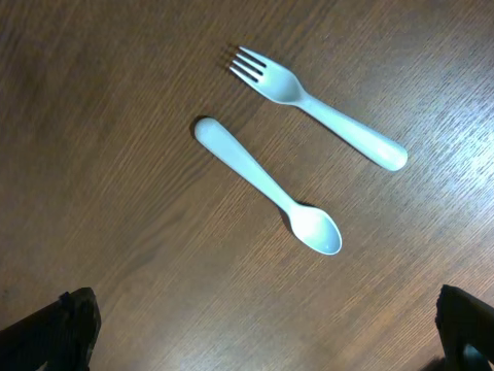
- How much reach is still needed along the approach axis to get level with the pale fork at (319, 108)? I need it in centimetres. Round it. Reply in plain English.
- 19 centimeters along the approach axis.
- How much reach is still needed along the approach axis to get level with the pale spoon at (268, 186)? I need it in centimetres. Round it. Reply in plain English.
- 18 centimeters along the approach axis.
- Across and up/down, how far is the pale fork at (319, 108) from where the TCP is pointing? I need it in centimetres. Round it. Reply in plain English.
- Go 4 centimeters right and 2 centimeters up.
- aligned with the pale spoon at (268, 186) within 2 centimeters? Reply YES or NO.
- NO
